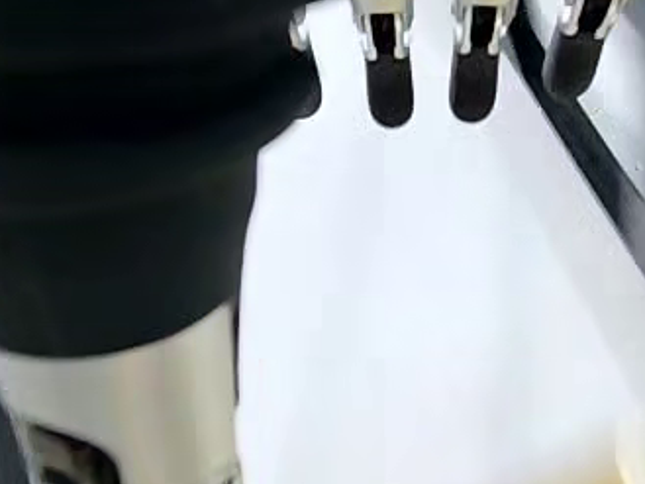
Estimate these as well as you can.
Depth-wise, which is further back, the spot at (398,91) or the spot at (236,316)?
spot at (398,91)
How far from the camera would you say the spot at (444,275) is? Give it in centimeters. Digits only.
48
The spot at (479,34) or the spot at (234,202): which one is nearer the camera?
spot at (234,202)
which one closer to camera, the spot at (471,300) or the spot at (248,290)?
spot at (471,300)
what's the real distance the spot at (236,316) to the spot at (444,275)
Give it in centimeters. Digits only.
42
